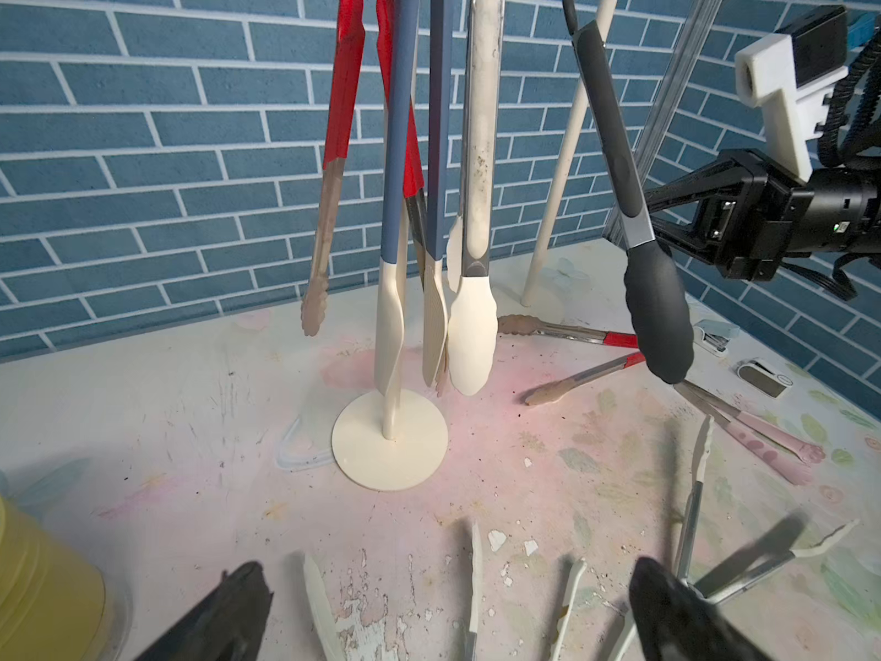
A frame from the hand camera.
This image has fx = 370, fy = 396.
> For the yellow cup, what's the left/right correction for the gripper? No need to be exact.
250 mm left.
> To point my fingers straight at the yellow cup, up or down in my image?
Down.
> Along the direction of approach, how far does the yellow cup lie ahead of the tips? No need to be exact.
About 71 mm.
